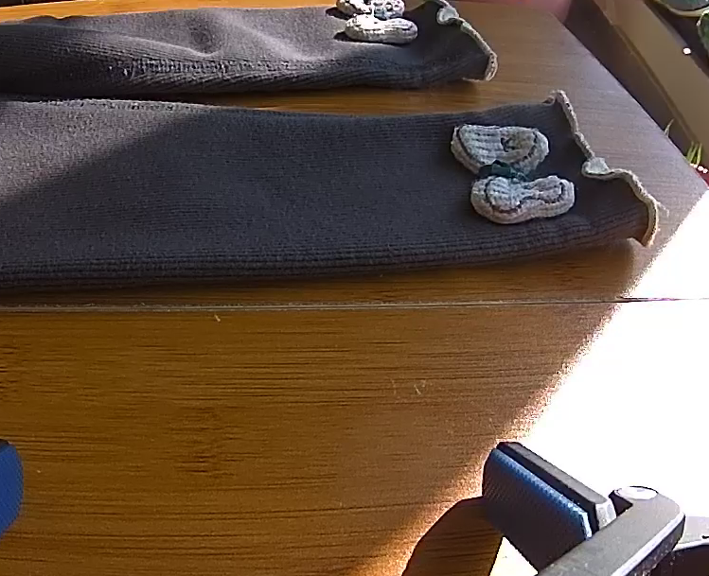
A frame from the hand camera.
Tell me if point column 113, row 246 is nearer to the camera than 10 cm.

No

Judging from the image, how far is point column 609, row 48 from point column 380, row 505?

Roughly 176.8 cm

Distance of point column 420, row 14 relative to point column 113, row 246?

Roughly 21.2 cm

